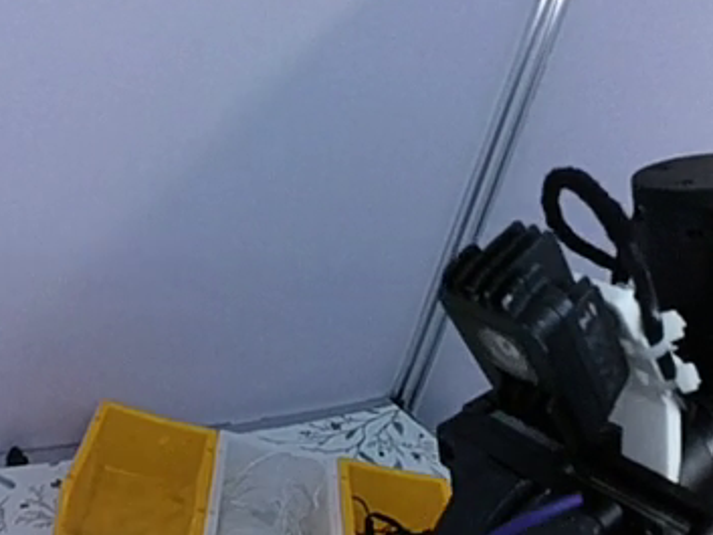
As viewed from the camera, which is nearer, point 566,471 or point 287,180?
point 566,471

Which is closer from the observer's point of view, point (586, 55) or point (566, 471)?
point (566, 471)

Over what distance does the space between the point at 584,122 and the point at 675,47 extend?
15.1cm

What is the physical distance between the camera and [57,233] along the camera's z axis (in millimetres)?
584

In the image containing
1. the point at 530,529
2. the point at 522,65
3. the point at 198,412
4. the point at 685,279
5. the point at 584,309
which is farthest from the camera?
the point at 522,65

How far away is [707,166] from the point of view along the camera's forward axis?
23.5cm

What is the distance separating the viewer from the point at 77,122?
55.0 cm

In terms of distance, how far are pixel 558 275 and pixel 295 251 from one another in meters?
0.635

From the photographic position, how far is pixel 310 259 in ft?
2.610

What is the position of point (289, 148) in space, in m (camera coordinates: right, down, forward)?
(-0.070, -0.123, 0.705)

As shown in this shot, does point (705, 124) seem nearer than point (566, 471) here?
No

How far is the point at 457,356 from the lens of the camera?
0.962 metres

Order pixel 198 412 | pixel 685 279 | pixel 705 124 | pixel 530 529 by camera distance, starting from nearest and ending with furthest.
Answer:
pixel 530 529, pixel 685 279, pixel 705 124, pixel 198 412

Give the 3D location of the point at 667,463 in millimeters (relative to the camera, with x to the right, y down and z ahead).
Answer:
(91, 59, 185)

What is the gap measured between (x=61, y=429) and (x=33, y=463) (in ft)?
0.161

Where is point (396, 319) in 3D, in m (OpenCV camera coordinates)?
(0.056, 0.073, 0.949)

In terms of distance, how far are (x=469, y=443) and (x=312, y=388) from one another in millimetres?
705

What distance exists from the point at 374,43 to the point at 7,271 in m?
0.436

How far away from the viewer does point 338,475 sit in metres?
0.653

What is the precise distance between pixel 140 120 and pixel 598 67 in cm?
55.3

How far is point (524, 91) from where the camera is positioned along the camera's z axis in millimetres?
866

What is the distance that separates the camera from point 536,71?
0.858 meters

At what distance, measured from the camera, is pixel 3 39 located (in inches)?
18.75
